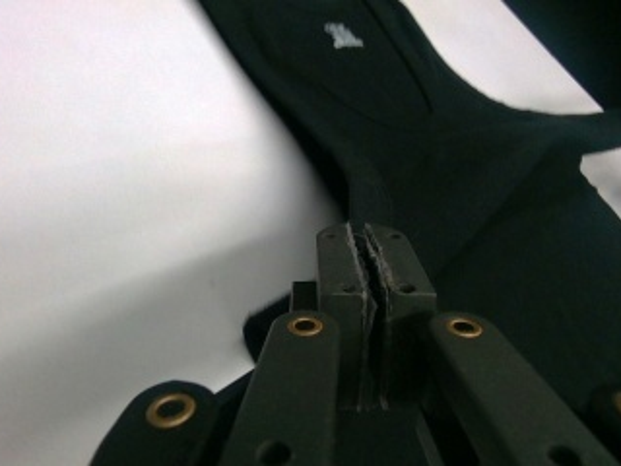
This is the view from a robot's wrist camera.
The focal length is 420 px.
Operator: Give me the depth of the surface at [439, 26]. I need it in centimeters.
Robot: around 42.1 centimeters
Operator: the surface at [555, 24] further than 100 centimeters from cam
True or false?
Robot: false
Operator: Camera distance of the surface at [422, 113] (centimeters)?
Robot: around 30.1 centimeters
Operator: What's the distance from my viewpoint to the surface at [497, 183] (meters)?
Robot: around 0.271 meters
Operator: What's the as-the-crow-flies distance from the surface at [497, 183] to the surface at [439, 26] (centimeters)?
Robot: around 23.2 centimeters
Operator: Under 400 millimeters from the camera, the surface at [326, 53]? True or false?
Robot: true
